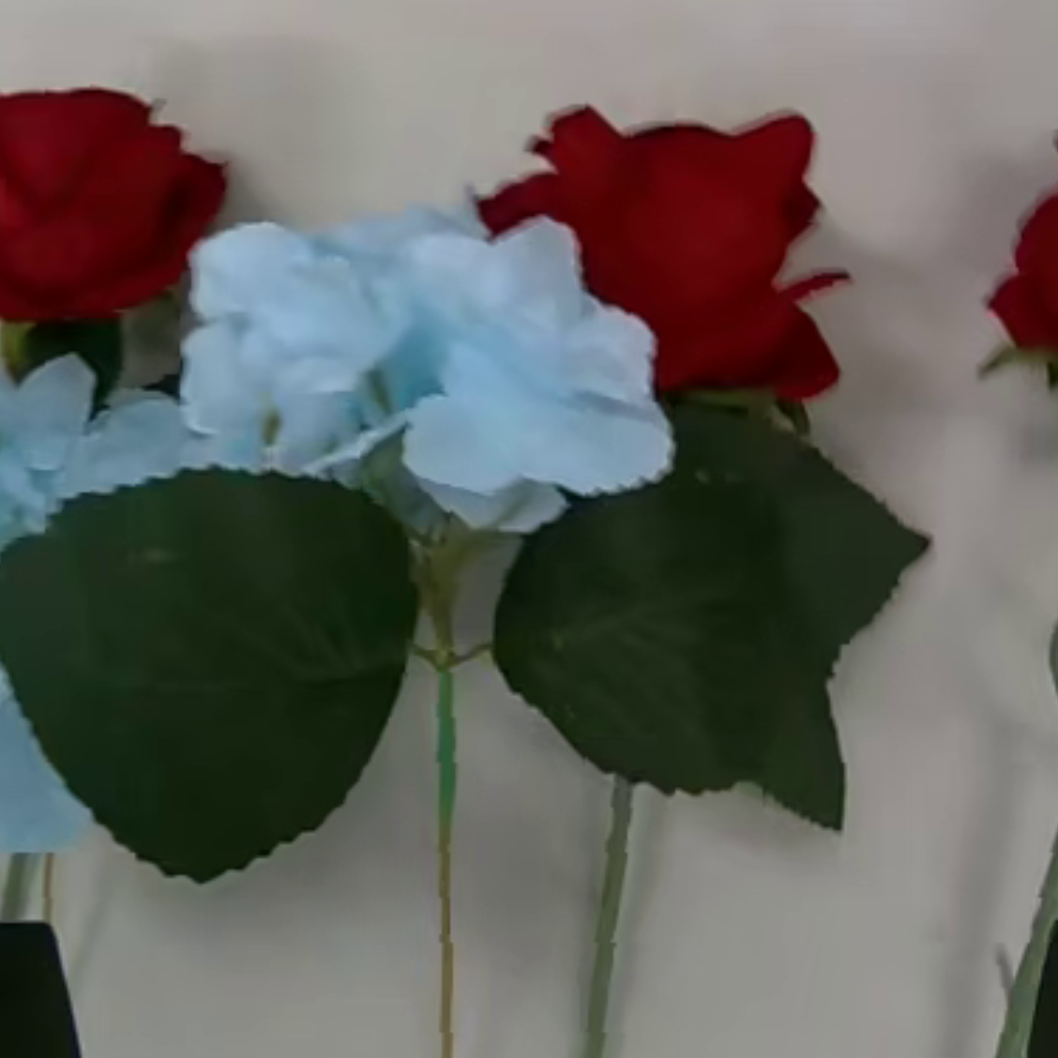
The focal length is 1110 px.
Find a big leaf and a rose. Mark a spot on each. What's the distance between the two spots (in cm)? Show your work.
Big leaf: pixel (204, 673), depth: about 21.9 cm
Rose: pixel (40, 206), depth: about 31.4 cm
Difference in the image plane: about 13.3 cm
Depth difference = 31.4 - 21.9 = 9.5 cm
Distance = sqrt(difference in the image plane^2 + depth difference^2) = sqrt(13.3^2 + 9.5^2) = 16.3 cm
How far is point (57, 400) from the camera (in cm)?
32.6
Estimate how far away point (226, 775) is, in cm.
22.6
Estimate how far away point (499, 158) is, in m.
0.333
